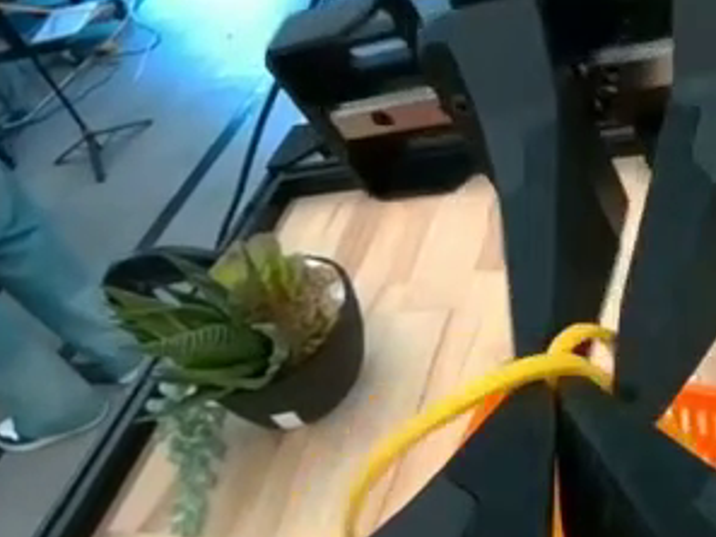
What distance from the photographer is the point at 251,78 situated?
10.730 ft

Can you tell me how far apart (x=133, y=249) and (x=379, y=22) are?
97.17 inches

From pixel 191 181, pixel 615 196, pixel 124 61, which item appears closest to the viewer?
pixel 615 196

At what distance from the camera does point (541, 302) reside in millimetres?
122

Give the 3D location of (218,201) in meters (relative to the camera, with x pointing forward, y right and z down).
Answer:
(2.598, -0.431, -0.214)

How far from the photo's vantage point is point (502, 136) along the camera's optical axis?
142mm

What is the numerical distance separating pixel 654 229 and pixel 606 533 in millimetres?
55

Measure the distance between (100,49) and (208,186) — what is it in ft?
5.958

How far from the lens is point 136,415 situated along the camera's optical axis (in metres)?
0.500

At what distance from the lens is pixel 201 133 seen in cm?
305.0

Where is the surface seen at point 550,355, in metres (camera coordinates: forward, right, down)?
(0.109, 0.028, 0.012)

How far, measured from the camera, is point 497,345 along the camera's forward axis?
1.450 feet

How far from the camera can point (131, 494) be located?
471mm

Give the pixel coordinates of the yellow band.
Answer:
(437, 415)

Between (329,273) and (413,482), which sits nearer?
(413,482)

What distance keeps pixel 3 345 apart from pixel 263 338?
4.927 feet

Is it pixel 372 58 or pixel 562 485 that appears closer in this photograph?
pixel 562 485

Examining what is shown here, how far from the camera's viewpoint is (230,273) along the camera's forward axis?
425 mm
